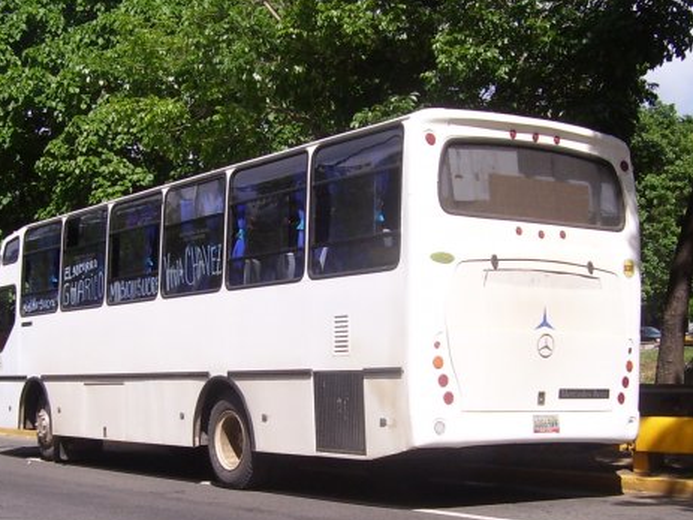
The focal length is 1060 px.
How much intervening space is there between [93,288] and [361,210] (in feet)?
19.2

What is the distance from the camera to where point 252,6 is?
53.1 ft

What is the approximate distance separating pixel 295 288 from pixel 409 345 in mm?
1873

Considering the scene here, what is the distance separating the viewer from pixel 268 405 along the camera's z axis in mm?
11324

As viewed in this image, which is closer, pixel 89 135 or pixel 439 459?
pixel 439 459

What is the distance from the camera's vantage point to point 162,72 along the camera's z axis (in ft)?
59.8

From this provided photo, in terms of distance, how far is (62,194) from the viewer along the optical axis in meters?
23.4

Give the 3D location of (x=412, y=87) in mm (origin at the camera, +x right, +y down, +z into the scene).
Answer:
(956, -2498, 15394)

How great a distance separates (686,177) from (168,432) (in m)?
39.1

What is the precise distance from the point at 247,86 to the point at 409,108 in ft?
8.76

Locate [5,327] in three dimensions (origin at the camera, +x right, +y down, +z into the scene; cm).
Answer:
(-558, 110, 1733)

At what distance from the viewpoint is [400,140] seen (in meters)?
9.83

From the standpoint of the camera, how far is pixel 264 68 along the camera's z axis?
1546 centimetres

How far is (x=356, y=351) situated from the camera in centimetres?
1014

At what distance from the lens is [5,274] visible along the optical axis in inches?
689

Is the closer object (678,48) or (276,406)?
(276,406)

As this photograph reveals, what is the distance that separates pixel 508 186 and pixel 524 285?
96cm

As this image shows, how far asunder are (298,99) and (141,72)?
3.91 meters

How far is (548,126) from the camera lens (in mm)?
10470

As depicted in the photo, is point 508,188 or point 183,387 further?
point 183,387

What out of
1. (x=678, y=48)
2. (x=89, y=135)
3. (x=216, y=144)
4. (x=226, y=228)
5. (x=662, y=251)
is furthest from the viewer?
(x=662, y=251)

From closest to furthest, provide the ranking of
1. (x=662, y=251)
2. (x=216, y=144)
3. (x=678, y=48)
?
1. (x=678, y=48)
2. (x=216, y=144)
3. (x=662, y=251)

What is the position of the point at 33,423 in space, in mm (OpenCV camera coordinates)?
(-4875, 2542, 16562)
